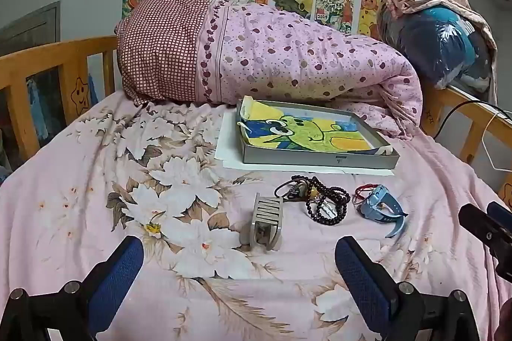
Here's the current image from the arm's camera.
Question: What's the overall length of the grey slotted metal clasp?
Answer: 5 centimetres

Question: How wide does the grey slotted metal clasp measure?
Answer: 3 centimetres

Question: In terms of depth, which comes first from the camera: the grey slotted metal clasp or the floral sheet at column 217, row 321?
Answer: the floral sheet

